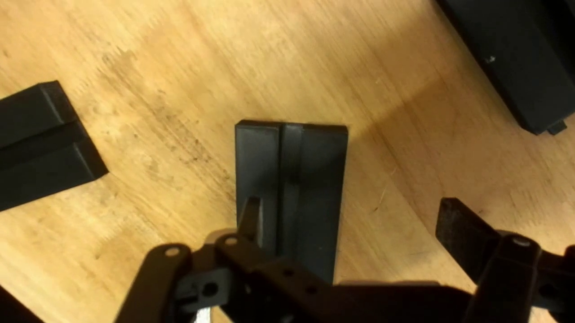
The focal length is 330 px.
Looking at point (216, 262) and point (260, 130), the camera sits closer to point (216, 262).
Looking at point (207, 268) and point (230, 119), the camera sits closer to point (207, 268).
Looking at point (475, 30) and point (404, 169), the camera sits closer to point (475, 30).
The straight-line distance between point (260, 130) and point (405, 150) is 3.5 in.
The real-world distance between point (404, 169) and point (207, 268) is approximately 5.5 in.
